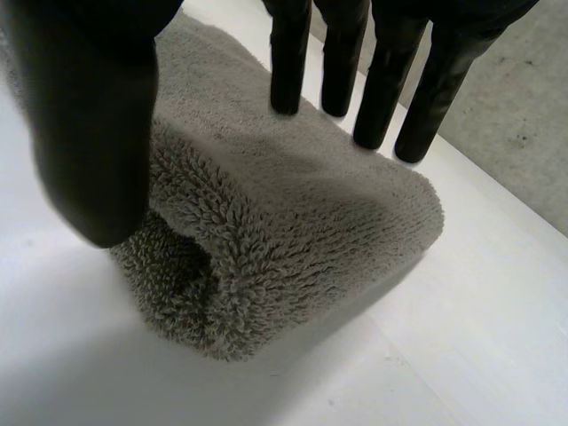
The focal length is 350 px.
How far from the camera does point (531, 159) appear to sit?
1.855ft

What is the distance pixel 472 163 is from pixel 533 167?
0.293 feet

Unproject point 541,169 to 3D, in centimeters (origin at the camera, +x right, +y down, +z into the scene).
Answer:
(42.1, -6.6, 55.8)

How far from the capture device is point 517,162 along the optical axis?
578 millimetres

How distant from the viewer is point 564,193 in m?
0.54

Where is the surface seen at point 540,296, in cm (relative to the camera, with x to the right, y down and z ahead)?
(26.0, 8.7, 34.6)

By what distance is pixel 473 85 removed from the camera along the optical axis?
606 millimetres

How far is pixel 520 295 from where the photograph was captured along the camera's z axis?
333 millimetres

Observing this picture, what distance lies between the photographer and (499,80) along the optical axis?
57.9 cm

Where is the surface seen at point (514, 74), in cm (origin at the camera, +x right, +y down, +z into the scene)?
(38.1, -22.2, 56.5)

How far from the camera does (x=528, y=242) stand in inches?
17.04

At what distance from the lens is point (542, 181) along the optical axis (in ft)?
1.84

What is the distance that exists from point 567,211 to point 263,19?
2.023 ft

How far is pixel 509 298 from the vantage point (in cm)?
32.4
